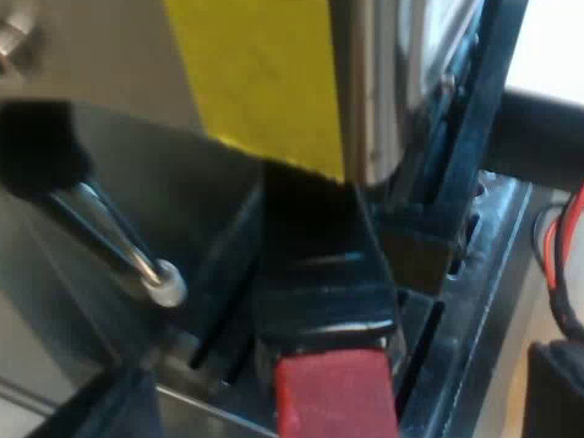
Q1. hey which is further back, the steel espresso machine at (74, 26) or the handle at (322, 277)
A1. the handle

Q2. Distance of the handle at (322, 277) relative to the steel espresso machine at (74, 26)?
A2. around 0.059 metres

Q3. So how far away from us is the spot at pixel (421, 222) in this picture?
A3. around 0.187 metres

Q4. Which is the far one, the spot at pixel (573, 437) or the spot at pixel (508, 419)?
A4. the spot at pixel (508, 419)

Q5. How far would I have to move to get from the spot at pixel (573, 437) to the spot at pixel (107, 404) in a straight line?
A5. around 0.062 metres

